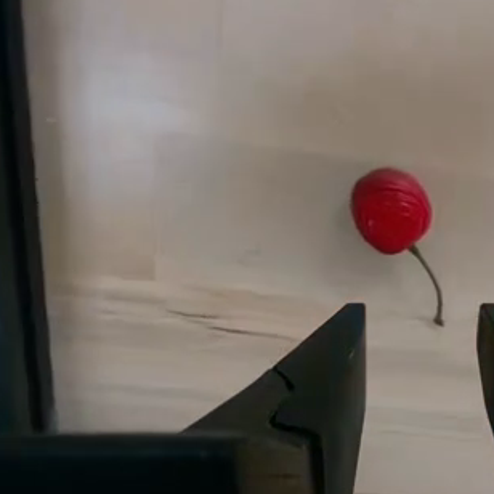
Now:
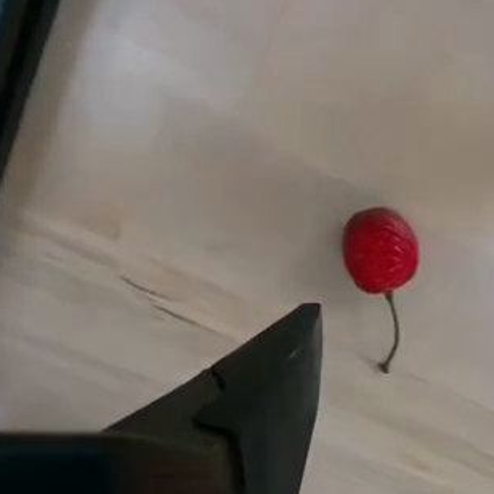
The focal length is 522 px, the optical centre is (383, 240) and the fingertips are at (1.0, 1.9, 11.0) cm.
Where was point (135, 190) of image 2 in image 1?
[154, 228]
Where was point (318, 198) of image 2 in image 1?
[320, 179]
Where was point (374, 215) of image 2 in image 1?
[374, 179]
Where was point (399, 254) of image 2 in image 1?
[408, 209]
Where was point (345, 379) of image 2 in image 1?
[406, 343]
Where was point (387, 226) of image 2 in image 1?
[389, 186]
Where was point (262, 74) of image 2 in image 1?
[225, 82]
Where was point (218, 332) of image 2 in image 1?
[275, 335]
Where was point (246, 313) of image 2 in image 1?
[294, 308]
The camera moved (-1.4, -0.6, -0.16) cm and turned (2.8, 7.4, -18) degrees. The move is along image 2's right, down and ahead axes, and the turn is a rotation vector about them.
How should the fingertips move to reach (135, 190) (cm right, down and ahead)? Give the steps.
In image 1: (154, 228)
Lens distortion: small
Corrected for the turn = (154, 228) rotated by (-2.8, -7.4, 18) degrees = (83, 168)
Shift in x = 83 - 135 = -52 px
Pixels from centre = 83 - 383 = -300 px
Depth = (focal length * move right - pixels from centre * move ahead) / shift = (522 * (-1.4) - (-300) * (-0.16)) / (-52) = (-730.8 - 48) / (-52) = -778.8 / (-52) = 15.0 cm
Right of the camera = (x - centre x) * depth / focal length = (135 - 383) * 15.0 / 522 = -7.1 cm
Down from the camera = (y - centre y) * depth / focal length = (190 - 240) * 15.0 / 522 = -1.4 cm
Offset = (right, down, depth) - fingertips = (-7.1, -1.4, 15.0) - (1.0, 1.9, 11.0) = (-8.1, -3.3, 4.0) cm
Between the fingers? no
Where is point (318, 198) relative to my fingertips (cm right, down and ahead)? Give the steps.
In image 1: (320, 179)
Lens distortion: small
Corrected for the turn = (320, 179) rotated by (-2.8, -7.4, 18) degrees = (270, 176)
Shift in x = 270 - 318 = -48 px
Pixels from centre = 270 - 383 = -113 px
Depth = (focal length * move right - pixels from centre * move ahead) / shift = (522 * (-1.4) - (-113) * (-0.16)) / (-48) = (-730.8 - 18.08) / (-48) = -748.88 / (-48) = 15.6 cm
Right of the camera = (x - centre x) * depth / focal length = (318 - 383) * 15.6 / 522 = -1.9 cm
Down from the camera = (y - centre y) * depth / focal length = (198 - 240) * 15.6 / 522 = -1.3 cm
Offset = (right, down, depth) - fingertips = (-1.9, -1.3, 15.6) - (1.0, 1.9, 11.0) = (-2.9, -3.2, 4.6) cm
Between the fingers? no
